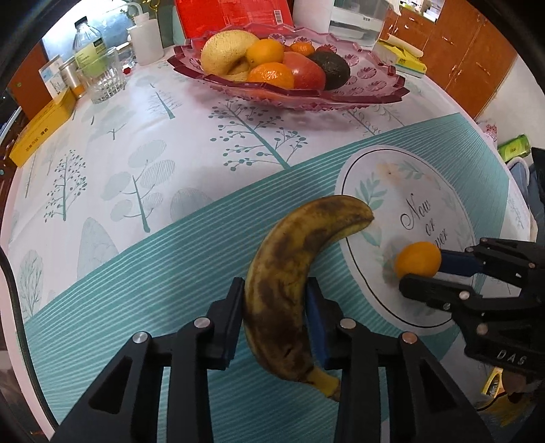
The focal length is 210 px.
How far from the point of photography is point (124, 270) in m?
0.133

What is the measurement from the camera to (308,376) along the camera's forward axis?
94 millimetres

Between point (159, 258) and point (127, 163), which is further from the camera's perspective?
point (127, 163)

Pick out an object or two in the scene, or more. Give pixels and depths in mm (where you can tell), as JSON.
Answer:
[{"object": "dark avocado", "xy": [332, 69], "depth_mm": 186}, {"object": "yellow box", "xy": [41, 131]}, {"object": "glass tumbler", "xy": [103, 79]}, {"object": "tablecloth", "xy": [136, 177], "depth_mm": 165}]

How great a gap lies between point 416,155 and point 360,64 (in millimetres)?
156

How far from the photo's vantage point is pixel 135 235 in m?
0.144

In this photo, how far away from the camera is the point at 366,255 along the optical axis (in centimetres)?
15.3

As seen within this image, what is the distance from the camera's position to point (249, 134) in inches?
7.54

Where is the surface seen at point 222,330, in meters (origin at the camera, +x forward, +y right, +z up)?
(0.078, -0.020, -0.041)

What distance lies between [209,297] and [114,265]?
3.40 inches

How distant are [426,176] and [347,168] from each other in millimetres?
117

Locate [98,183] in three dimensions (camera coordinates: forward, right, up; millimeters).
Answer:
(160, -180, 49)

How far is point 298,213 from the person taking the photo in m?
0.130

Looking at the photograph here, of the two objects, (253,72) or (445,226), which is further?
(445,226)

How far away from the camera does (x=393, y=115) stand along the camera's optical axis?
0.239 meters

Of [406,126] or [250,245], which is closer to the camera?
[250,245]

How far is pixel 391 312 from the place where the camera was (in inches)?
5.34

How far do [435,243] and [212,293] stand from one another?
209mm
